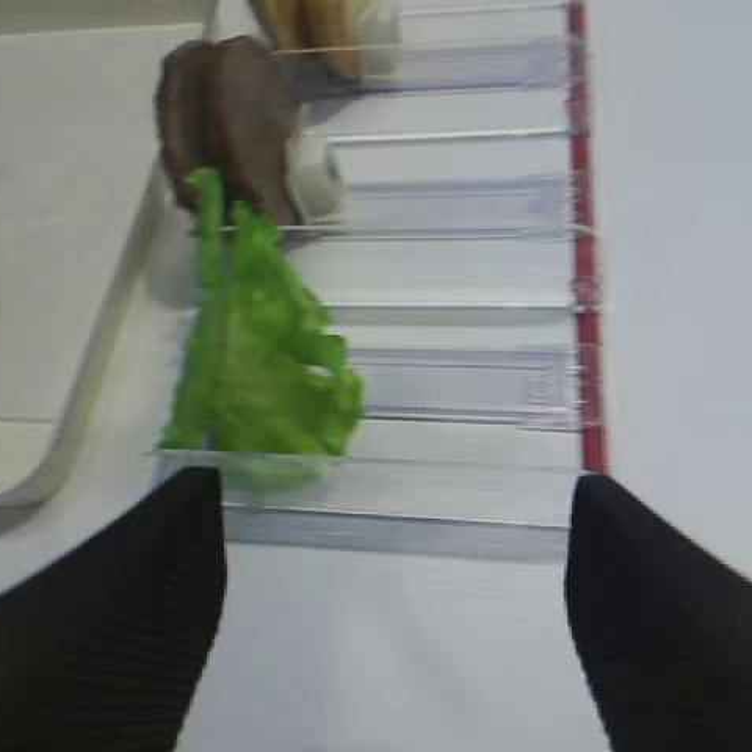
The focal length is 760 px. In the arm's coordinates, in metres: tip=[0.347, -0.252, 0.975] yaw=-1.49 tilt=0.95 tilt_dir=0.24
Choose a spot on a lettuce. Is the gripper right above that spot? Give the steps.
Lettuce: pixel (268, 384)
Going straight down, the gripper lands at: (508, 683)
Gap right in the image ~ -0.079 m
Gap up in the image ~ 0.099 m
Image right, in the arm's axes = (cos(yaw), sin(yaw)) = (cos(-1.49), sin(-1.49)) = (0.081, -0.997)
Image up, in the arm's axes = (-sin(yaw), cos(yaw)) = (0.997, 0.081)
Move = gap right * image right + gap up * image up = -0.079 * (0.081, -0.997) + 0.099 * (0.997, 0.081) = (0.092, 0.087) m
Target = tip + move = (0.347, -0.252) + (0.092, 0.087) = (0.439, -0.165) m
Length of the move = sqrt(0.092**2 + 0.087**2) = 0.127 m
Lined up (within 0.02 m)? 0.127 >= 0.02, so no
